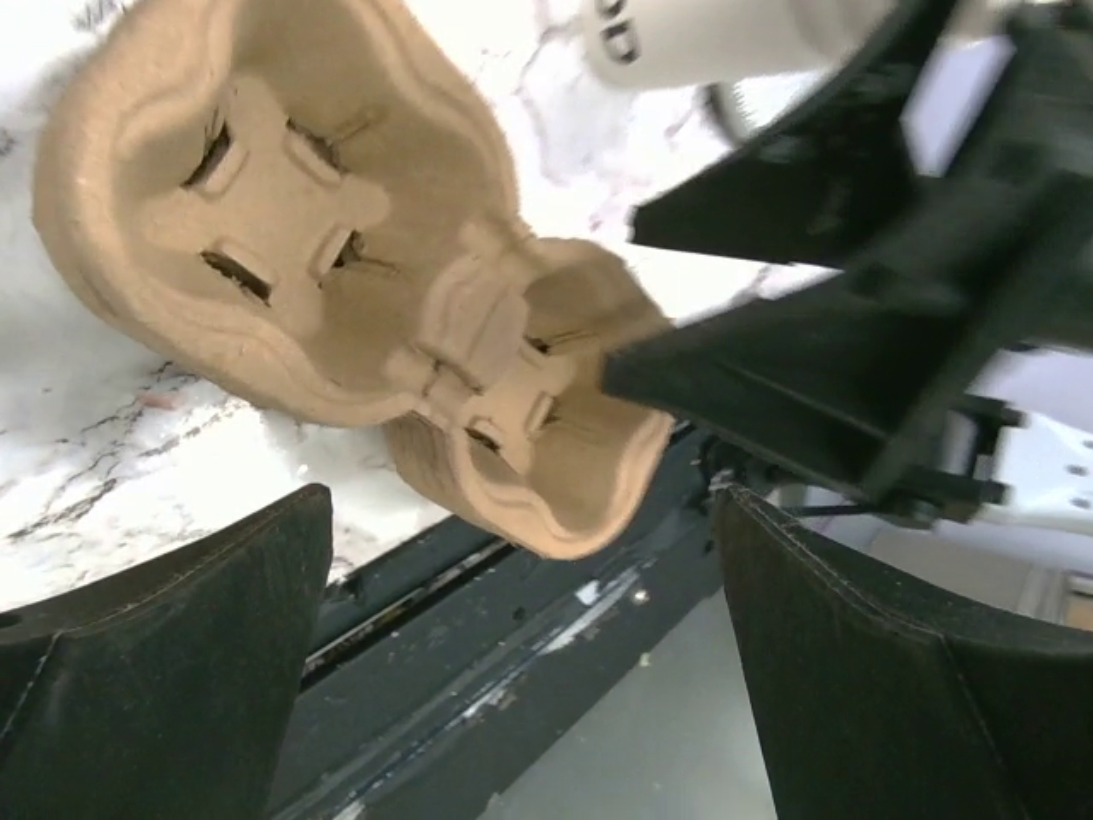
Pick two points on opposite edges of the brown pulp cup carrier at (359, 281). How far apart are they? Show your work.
True size ≈ 10.2 cm
Edge pixels: (289, 413), (467, 82)
Apparent size = √((467 - 289)² + (413 - 82)²) = 376 px
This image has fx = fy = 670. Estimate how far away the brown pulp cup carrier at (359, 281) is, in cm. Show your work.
Depth = focal length · true size / apparent size = 670 · 10.2 / 376 = 18.2 cm
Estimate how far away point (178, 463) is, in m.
0.22
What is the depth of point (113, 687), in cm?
7.5
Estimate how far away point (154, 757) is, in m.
0.08
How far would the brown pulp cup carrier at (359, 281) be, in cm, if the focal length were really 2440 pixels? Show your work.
Depth = focal length · true size / apparent size = 2440 · 10.2 / 376 = 66.2 cm
